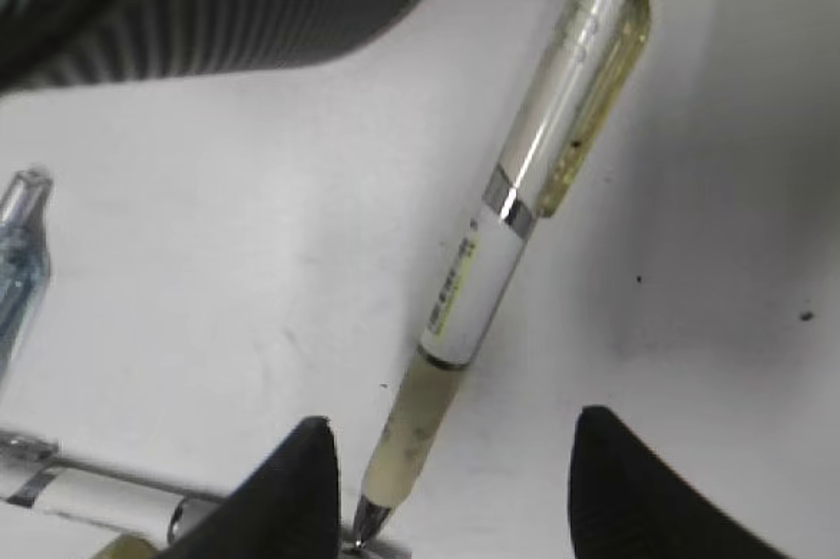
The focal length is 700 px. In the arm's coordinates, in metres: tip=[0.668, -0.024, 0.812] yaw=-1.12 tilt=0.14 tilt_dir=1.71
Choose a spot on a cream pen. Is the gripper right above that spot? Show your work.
Cream pen: pixel (502, 273)
Going straight down, the gripper lands at: (473, 375)
Offset right in the image: about 0.006 m
Offset up in the image: about 0.024 m
Image right, in the arm's axes = (cos(yaw), sin(yaw)) = (cos(-1.12), sin(-1.12)) = (0.436, -0.900)
Image up, in the arm's axes = (-sin(yaw), cos(yaw)) = (0.900, 0.436)
Move = offset right * image right + offset up * image up = 0.006 * (0.436, -0.900) + 0.024 * (0.900, 0.436) = (0.024, 0.005) m
Goal = tip + move = (0.668, -0.024) + (0.024, 0.005) = (0.692, -0.019) m
Distance to move = sqrt(0.024^2 + 0.005^2) = 0.025 m
Lined up (within 0.02 m)? 0.025 >= 0.02, so no
